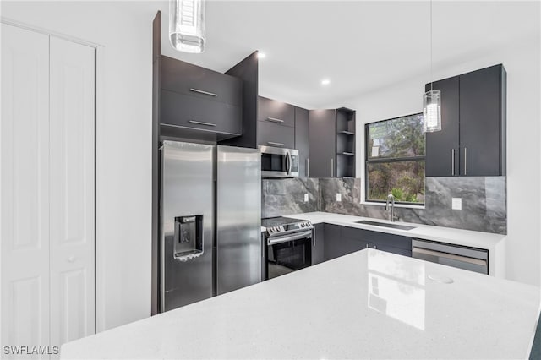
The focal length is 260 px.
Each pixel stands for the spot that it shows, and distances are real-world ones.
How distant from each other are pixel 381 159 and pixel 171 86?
2.70 m

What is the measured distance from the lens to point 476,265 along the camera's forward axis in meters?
2.10

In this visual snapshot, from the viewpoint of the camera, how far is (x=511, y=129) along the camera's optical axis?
2.35 meters

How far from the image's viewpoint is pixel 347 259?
1.53 metres

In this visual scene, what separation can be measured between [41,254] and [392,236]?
2883mm

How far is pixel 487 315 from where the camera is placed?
2.99 feet

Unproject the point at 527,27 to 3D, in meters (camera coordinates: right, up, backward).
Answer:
(2.03, 1.21, -2.06)

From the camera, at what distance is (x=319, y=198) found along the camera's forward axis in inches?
166

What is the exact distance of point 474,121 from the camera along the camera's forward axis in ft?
7.72

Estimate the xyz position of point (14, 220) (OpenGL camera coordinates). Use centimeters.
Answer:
(-152, -24, -154)

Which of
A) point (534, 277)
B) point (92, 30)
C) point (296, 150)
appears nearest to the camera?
point (92, 30)

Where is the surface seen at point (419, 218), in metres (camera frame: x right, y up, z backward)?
(1.73, -0.45, -3.01)

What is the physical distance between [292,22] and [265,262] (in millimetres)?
2172

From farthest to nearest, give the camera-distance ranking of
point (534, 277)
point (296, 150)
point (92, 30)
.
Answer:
point (296, 150) → point (534, 277) → point (92, 30)

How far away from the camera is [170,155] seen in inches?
76.7

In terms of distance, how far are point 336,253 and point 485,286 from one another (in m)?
2.08

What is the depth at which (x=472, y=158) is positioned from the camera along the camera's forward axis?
2361mm

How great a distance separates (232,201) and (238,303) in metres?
1.33

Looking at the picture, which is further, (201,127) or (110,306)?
(201,127)

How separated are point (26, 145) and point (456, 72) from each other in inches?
147

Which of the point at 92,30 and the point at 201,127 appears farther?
the point at 201,127

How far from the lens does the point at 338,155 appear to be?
3533 mm

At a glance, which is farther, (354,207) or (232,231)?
(354,207)
